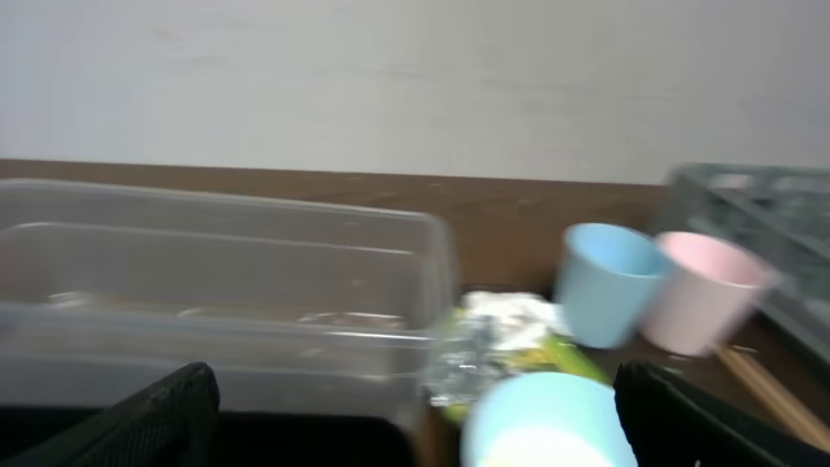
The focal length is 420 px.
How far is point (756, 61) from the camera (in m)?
0.611
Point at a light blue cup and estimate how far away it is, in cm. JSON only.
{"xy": [612, 273], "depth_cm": 29.4}
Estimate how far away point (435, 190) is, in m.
0.588
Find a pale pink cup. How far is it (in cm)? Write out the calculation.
Position in the image: (728, 267)
Edge pixels: (700, 355), (719, 239)
Apparent size = sqrt((719 - 700)**2 + (355 - 239)**2) = 118 px
Physical size ~ 9.7 cm
Depth = focal length * physical size / apparent size = 420 * 9.7 / 118 = 34.5 cm
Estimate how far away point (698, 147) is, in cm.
67.0
